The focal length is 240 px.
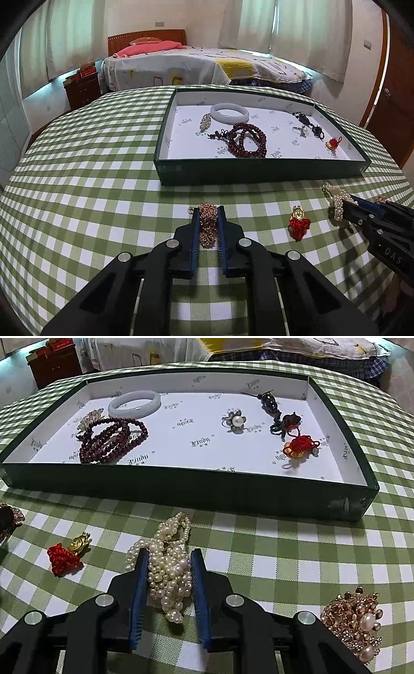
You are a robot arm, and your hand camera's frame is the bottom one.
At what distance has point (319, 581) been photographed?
4.95 inches

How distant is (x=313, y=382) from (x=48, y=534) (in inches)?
13.00

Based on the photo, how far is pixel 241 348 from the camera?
0.534 m

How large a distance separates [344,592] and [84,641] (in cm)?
13.7

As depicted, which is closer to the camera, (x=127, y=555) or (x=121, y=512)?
(x=127, y=555)

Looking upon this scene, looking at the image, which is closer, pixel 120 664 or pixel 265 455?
pixel 120 664

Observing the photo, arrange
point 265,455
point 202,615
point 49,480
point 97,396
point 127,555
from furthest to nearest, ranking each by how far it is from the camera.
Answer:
1. point 97,396
2. point 265,455
3. point 49,480
4. point 127,555
5. point 202,615

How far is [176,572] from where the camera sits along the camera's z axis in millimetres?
112

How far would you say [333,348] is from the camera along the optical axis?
0.719 m

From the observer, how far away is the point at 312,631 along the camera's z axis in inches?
2.44

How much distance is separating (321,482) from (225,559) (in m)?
0.074

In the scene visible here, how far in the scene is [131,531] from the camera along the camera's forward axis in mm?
151

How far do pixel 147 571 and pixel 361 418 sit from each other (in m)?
0.334

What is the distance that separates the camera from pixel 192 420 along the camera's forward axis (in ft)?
0.797

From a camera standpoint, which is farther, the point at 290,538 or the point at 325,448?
the point at 325,448

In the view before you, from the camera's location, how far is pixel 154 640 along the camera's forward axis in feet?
0.347

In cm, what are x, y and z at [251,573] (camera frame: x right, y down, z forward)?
(2.6, 3.9, 13.2)

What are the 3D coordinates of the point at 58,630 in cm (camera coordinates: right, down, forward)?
(-4.7, 4.2, 5.8)

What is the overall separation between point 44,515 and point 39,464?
43 millimetres

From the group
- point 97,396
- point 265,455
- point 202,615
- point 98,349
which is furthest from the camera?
point 98,349

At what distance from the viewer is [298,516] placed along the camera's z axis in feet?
0.513

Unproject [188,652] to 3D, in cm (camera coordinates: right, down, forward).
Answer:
(-0.7, 7.4, 10.2)

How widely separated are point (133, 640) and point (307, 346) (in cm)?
92.3
